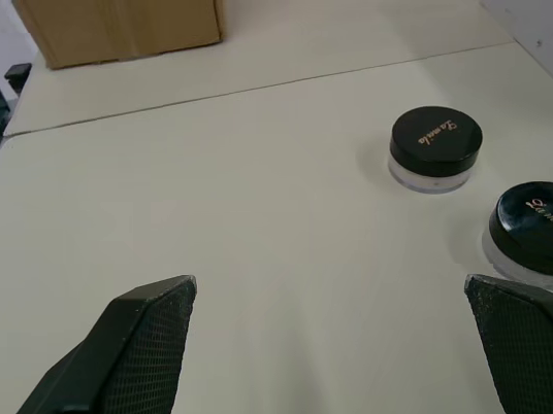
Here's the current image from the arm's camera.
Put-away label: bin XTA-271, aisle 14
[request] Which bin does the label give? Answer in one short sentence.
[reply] The label gives bin XTA-271.
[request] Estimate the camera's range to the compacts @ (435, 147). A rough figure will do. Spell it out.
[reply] twenty-three centimetres
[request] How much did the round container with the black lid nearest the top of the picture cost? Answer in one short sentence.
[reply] The photo can't tell me its price.
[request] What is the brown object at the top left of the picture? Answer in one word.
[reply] Box
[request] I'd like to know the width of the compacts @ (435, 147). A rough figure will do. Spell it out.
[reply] five centimetres
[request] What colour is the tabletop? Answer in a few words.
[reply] Off-white
